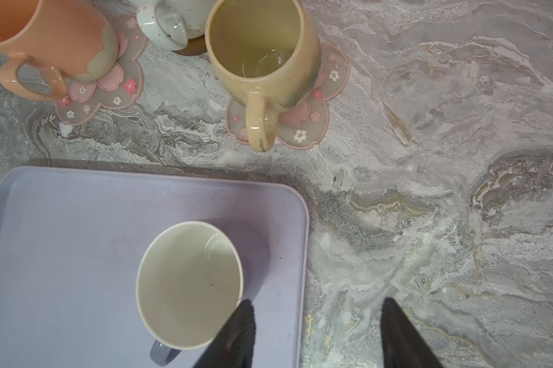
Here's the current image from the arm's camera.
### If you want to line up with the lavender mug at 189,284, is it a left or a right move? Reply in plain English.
The answer is left.

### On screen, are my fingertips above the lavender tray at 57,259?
No.

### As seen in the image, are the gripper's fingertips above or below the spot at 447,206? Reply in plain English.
The gripper's fingertips appear below the spot at 447,206 in the image.

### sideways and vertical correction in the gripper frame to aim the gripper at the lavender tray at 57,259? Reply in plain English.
The gripper should go 29.7 centimeters to the left and 14.7 centimeters down.

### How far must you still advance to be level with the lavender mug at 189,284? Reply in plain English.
Looks like 11.7 centimeters.

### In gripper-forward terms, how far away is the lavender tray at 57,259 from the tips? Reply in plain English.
Looks like 17.1 centimeters.

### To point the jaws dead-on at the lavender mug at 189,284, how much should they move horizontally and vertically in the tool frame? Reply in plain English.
The in-plane displacement from the gripper axis to the lavender mug at 189,284 amounts to 11.8 centimeters to the left and 12.4 centimeters down.

